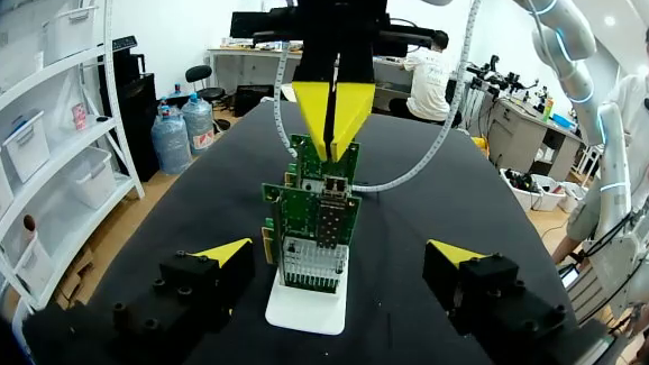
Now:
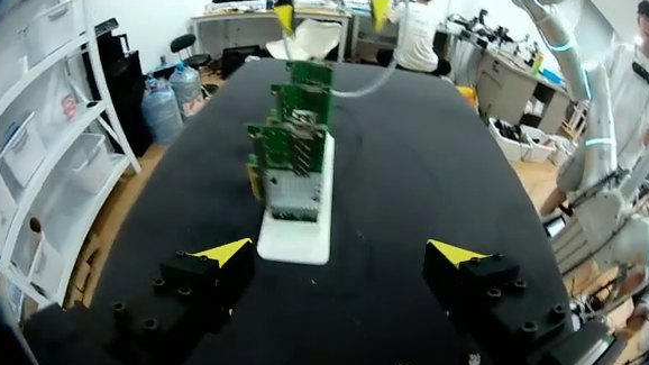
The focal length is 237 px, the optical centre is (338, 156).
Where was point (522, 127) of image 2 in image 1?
[532, 175]
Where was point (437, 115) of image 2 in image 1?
[456, 169]
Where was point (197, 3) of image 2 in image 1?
[215, 36]
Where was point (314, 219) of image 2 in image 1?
[333, 290]
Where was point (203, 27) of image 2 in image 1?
[219, 60]
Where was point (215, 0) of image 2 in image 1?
[232, 34]
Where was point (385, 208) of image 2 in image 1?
[406, 273]
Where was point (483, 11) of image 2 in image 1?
[494, 57]
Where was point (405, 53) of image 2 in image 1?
[419, 102]
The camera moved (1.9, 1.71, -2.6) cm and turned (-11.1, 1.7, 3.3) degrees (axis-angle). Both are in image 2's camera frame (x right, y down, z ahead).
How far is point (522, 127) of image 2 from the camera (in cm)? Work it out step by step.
In image 1: (532, 175)
Lens distortion: too large to triangulate
Depth: about 169.8 cm
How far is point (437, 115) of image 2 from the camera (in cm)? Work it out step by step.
In image 1: (456, 169)
Lens distortion: too large to triangulate
Depth: about 52.5 cm
